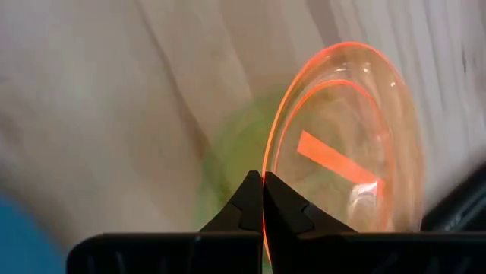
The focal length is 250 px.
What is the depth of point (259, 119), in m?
0.187
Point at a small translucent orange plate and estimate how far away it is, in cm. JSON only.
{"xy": [342, 144], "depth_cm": 21.7}
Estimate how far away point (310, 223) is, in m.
0.062
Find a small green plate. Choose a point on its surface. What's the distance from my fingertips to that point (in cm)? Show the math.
Where the fingertips would meet: pixel (266, 180), depth ≈ 10.9 cm
Small green plate: pixel (227, 175), depth ≈ 17.8 cm
Ahead = object depth − fingertip depth = 17.8 − 10.9 = 6.9 cm
Right of the fingertips ≈ -2.2 cm
Down from the fingertips ≈ 0.8 cm
Distance = √(ahead² + right² + down²) = √(6.9² + (-2.2)² + 0.8²) = 7.3 cm
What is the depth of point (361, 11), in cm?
23.2
